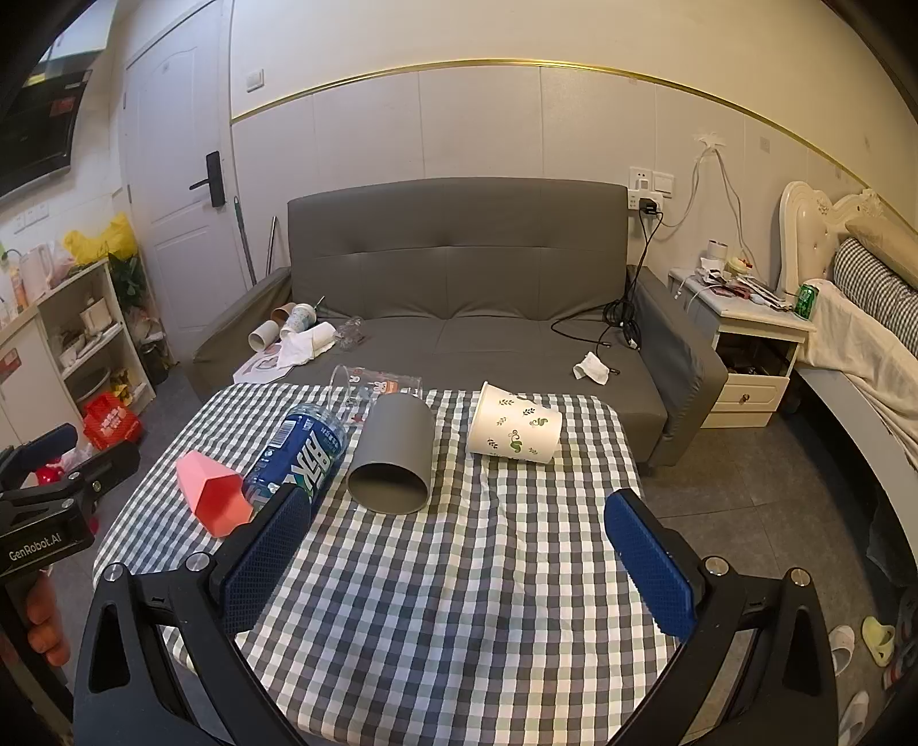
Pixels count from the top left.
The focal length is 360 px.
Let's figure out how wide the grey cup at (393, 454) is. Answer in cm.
6.7
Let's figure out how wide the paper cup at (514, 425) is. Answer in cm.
5.7
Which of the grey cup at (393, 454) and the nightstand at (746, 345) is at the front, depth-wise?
grey cup
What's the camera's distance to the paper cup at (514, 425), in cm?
31.5
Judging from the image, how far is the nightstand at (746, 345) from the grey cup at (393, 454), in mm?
1339
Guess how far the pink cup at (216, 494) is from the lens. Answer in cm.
25.2
